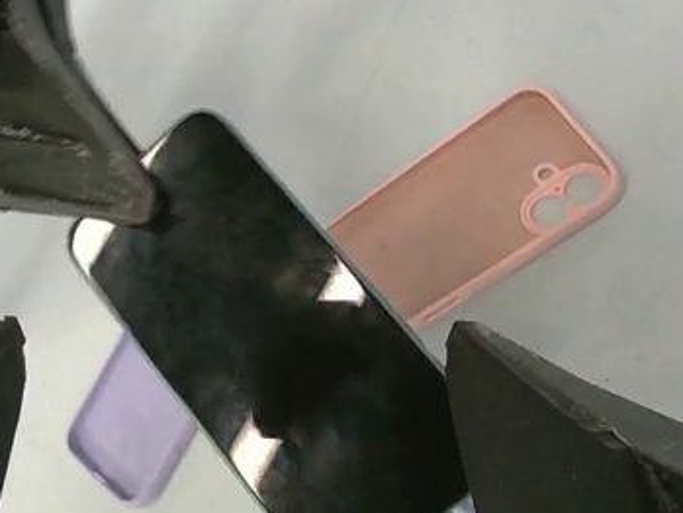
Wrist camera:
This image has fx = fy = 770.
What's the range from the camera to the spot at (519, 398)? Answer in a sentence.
The camera is separated from the spot at (519, 398) by 11.5 centimetres.
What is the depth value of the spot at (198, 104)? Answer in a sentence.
Along the camera's viewing axis, the spot at (198, 104) is 49.7 centimetres out.
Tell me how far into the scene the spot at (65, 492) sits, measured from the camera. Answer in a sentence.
From where the picture was taken, the spot at (65, 492) is about 43.6 centimetres away.
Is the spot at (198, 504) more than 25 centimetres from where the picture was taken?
Yes
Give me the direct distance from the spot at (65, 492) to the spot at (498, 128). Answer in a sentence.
A string stretched from the spot at (65, 492) to the spot at (498, 128) would measure 31.7 centimetres.
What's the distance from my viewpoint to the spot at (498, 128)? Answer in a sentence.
From the viewpoint of this photo, the spot at (498, 128) is 38.7 centimetres away.
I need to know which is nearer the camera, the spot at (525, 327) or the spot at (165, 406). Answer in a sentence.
Of the spot at (525, 327) and the spot at (165, 406), the lower depth value goes to the spot at (525, 327).
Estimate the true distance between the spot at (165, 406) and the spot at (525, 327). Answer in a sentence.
Between the spot at (165, 406) and the spot at (525, 327), the distance is 20.1 centimetres.
